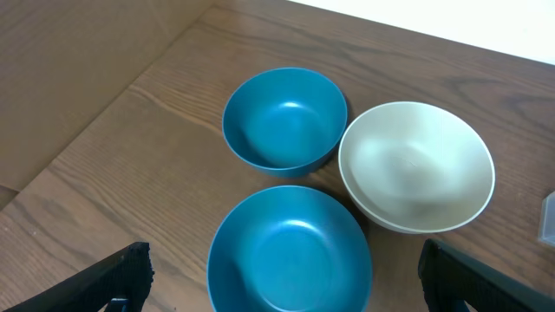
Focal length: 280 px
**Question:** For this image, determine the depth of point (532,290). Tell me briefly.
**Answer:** From the viewpoint of this photo, point (532,290) is 6.1 centimeters away.

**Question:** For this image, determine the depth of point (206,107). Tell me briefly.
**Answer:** From the viewpoint of this photo, point (206,107) is 48.7 centimeters away.

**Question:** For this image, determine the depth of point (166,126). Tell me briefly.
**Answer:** From the viewpoint of this photo, point (166,126) is 47.7 centimeters away.

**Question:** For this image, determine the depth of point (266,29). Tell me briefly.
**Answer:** From the viewpoint of this photo, point (266,29) is 56.6 centimeters away.

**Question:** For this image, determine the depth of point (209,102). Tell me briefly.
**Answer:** From the viewpoint of this photo, point (209,102) is 49.0 centimeters away.

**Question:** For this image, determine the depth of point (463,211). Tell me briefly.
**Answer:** From the viewpoint of this photo, point (463,211) is 30.7 centimeters away.

